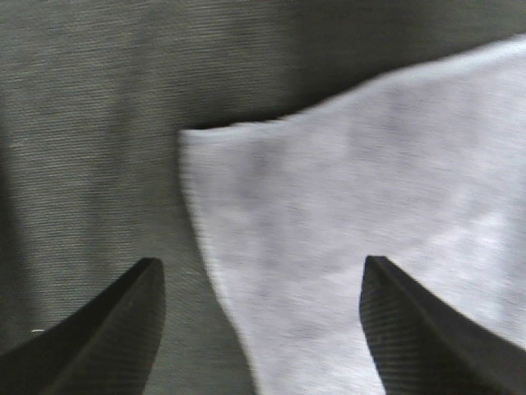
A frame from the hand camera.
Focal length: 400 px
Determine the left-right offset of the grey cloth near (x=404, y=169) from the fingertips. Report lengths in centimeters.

right: 6.5

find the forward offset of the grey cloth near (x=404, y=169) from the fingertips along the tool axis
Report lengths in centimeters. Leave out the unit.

7.0

